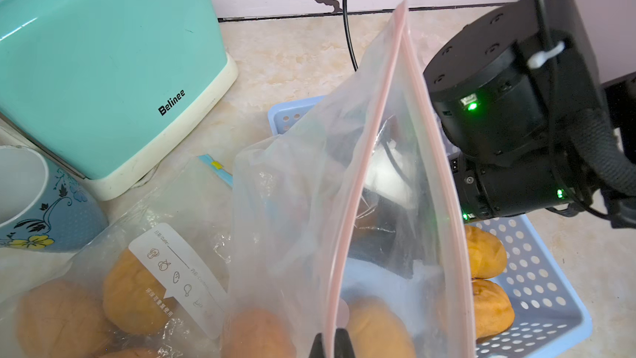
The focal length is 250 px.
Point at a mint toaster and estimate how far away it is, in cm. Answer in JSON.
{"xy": [102, 74], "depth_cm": 23.9}
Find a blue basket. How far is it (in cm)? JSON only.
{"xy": [552, 324], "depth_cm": 27.0}
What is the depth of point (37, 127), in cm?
21.9
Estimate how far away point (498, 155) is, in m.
0.148
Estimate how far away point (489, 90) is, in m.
0.124
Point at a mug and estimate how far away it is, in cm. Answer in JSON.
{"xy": [34, 211], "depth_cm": 21.0}
